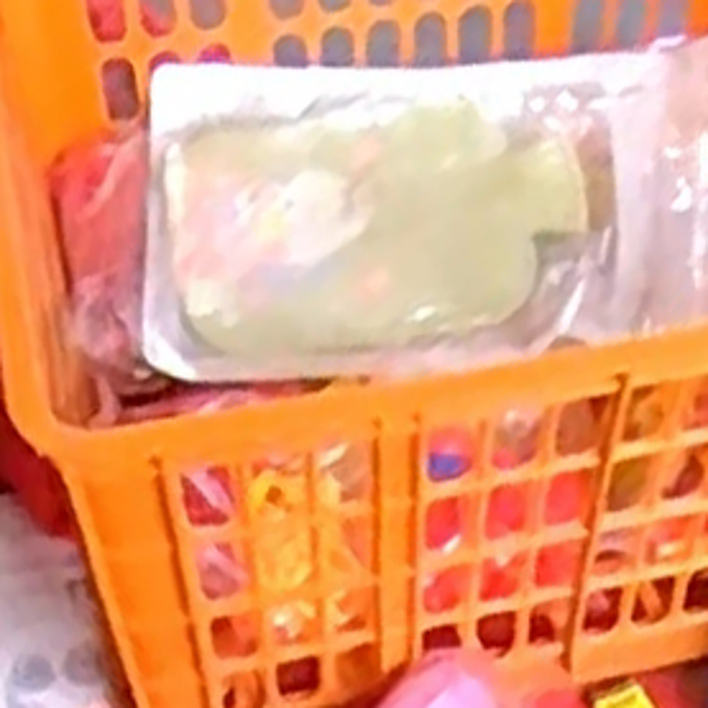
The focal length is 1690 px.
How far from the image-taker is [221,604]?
29.22 inches

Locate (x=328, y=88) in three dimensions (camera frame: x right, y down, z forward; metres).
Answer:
(-0.015, -0.158, 1.019)

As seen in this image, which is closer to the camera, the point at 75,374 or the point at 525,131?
the point at 75,374

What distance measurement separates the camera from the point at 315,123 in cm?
101.6

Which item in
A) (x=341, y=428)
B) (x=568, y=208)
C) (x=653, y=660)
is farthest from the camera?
(x=568, y=208)

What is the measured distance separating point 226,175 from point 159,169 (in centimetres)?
3.8

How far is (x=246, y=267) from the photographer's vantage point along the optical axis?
0.952 m

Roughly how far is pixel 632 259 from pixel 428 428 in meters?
0.318

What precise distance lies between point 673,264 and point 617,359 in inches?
11.22

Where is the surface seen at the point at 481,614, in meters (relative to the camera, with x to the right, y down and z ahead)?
(0.062, 0.127, 0.816)

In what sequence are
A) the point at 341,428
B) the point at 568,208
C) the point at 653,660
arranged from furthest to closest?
the point at 568,208 > the point at 653,660 > the point at 341,428

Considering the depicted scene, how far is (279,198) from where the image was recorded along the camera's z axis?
983 mm

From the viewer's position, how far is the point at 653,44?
104.4 cm

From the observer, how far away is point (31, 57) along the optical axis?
95.7cm

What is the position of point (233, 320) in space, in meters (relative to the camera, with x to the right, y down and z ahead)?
(-0.065, -0.018, 0.928)

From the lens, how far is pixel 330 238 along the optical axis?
97.2 centimetres

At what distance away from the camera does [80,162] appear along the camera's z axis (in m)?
1.002

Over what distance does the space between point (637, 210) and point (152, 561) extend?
390 millimetres

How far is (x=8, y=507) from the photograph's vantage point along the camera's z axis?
93.0 cm

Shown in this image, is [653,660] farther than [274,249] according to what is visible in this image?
No

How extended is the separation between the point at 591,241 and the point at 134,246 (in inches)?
10.05

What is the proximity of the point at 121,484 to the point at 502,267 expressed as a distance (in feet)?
1.158

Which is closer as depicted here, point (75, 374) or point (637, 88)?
point (75, 374)
